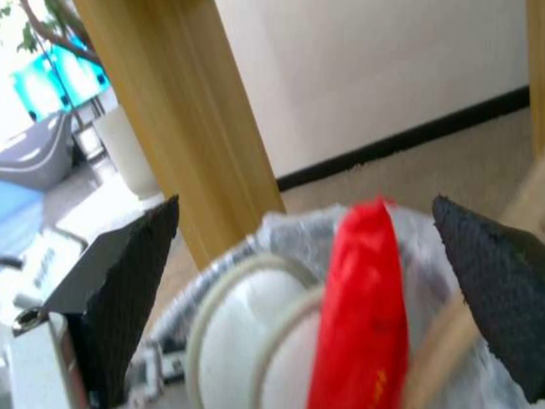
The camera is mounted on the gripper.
[INFO] distant one of the point at x=513, y=133, the point at x=280, y=129: the point at x=280, y=129
[INFO] camera range to the point at x=348, y=165: 112.6 cm
[INFO] the point at x=348, y=165 to the point at x=280, y=129 straight line: 26.8 cm
[INFO] the point at x=142, y=40 observed depth: 53.1 cm
